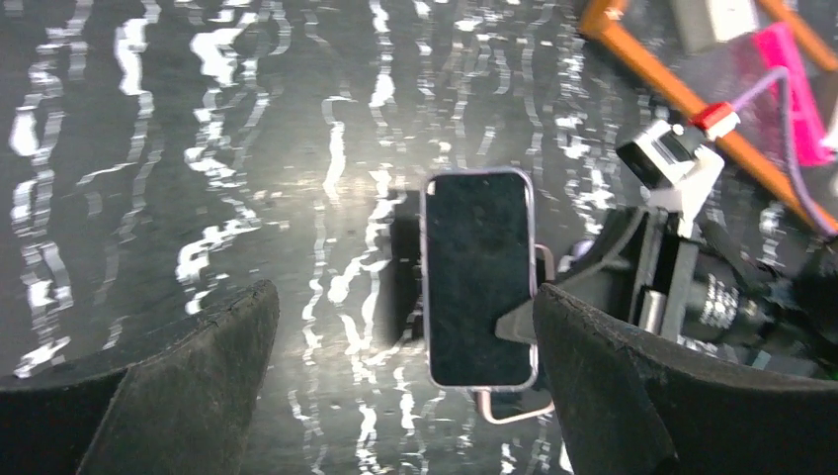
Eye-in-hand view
How far sideways must you move the gripper to be aligned with the phone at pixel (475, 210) (cm)? 4.6 to the right
What is the depth gap between the gripper fingertips and the phone, along the approach direction only (cm)? Digits only. 11.9
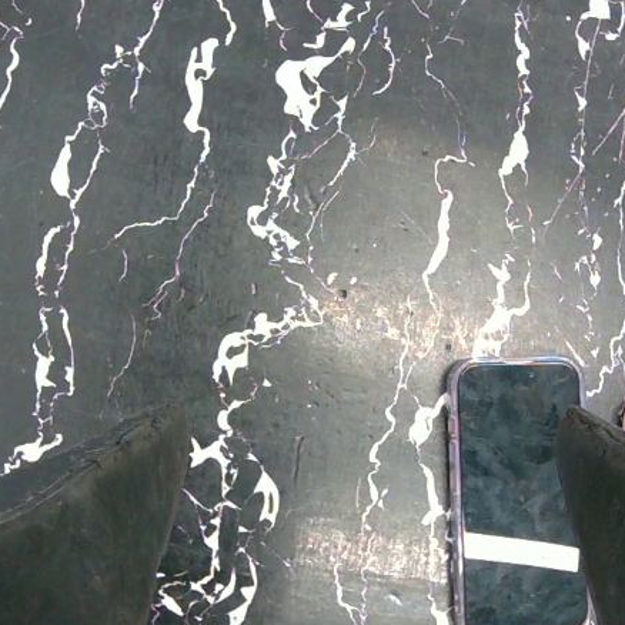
How far sideways must you move the gripper to be aligned with the phone at pixel (518, 578) (cm)? 7.7 to the right
What is the depth gap between the gripper fingertips and the phone at pixel (518, 578), along the approach direction only (cm)? Digits only. 3.4
